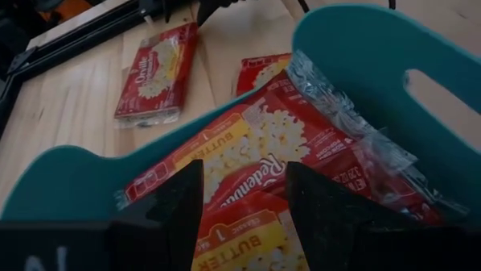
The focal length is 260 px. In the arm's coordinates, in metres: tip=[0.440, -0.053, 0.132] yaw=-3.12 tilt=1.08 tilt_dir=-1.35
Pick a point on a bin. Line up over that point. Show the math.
Bin: pixel (352, 49)
Spot straight below the gripper: (268, 204)
Gap right in the image ≈ 0.069 m
Gap up in the image ≈ 0.099 m
Image right, in the arm's axes = (cos(yaw), sin(yaw)) = (cos(-3.12), sin(-3.12)) = (-1.000, -0.022)
Image up, in the arm's axes = (-sin(yaw), cos(yaw)) = (0.022, -1.000)
Move = gap right × image right + gap up × image up = 0.069 × (-1.000, -0.022) + 0.099 × (0.022, -1.000) = (-0.067, -0.101) m
Target = tip + move = (0.440, -0.053) + (-0.067, -0.101) = (0.373, -0.154) m
Distance to move = √((-0.067)² + (-0.101)²) = 0.121 m
Lined up already (within 0.02 m)? 0.121 ≥ 0.02, so no
